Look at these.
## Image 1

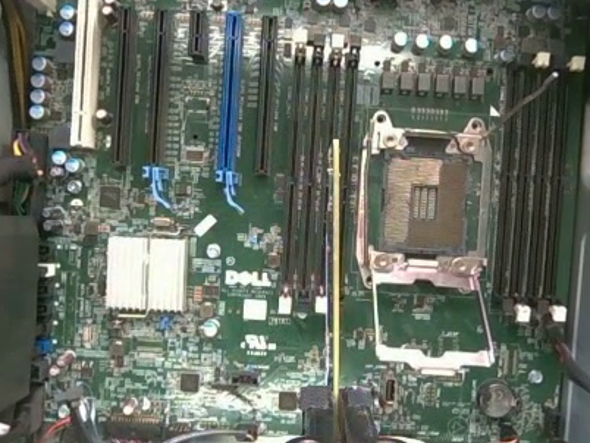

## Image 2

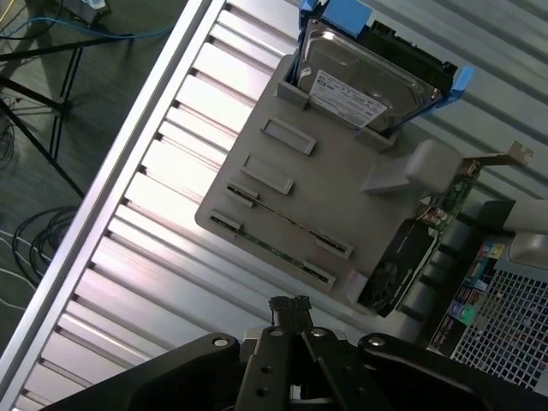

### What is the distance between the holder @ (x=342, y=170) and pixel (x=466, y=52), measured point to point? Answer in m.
0.188

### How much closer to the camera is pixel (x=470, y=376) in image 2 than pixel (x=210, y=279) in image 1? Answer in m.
0.257

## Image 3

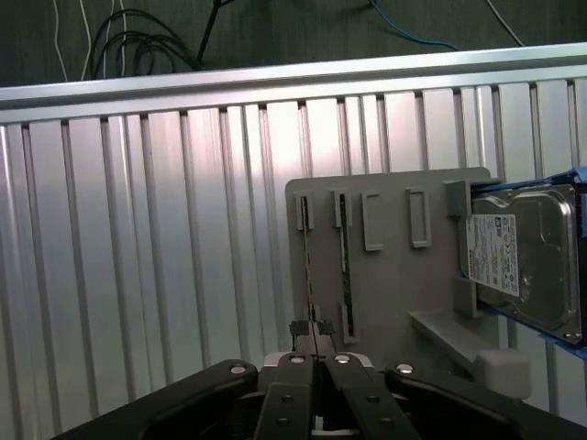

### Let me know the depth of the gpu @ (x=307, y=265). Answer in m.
0.351

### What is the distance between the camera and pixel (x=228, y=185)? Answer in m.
0.368

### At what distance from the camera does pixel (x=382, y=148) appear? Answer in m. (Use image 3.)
0.366

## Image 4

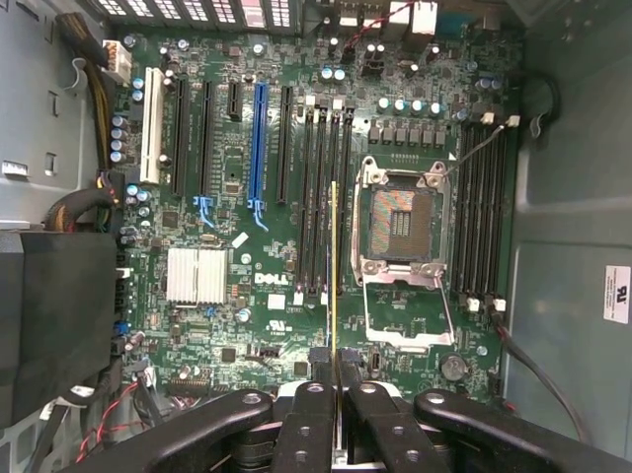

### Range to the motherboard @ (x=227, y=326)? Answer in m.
0.311

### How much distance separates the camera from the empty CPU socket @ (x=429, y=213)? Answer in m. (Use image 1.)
0.337

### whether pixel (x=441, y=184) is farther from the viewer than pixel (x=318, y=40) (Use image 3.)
no

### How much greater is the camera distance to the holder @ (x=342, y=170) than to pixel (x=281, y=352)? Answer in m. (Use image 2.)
0.263

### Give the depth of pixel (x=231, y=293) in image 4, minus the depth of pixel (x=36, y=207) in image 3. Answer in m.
-0.053

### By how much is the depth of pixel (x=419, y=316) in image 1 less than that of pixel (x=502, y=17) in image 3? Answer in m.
0.850

